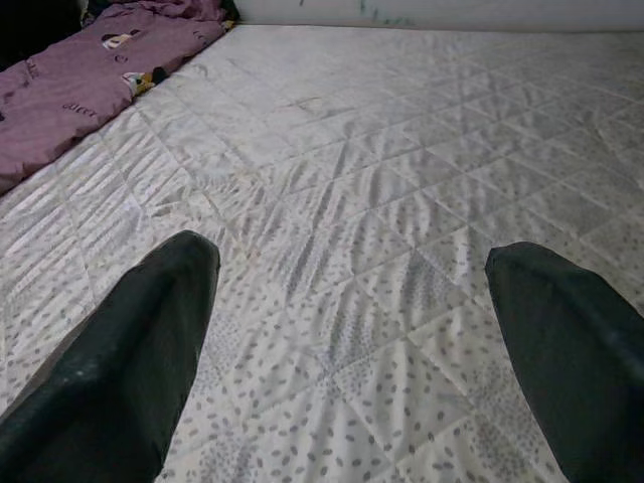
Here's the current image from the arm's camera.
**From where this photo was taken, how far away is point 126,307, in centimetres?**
6.4 centimetres

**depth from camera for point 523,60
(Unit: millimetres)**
935 millimetres

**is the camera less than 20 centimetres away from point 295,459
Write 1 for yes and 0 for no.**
0

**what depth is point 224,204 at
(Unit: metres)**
0.607 metres

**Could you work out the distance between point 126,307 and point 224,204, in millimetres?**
557 millimetres

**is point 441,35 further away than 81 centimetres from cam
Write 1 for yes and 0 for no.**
1

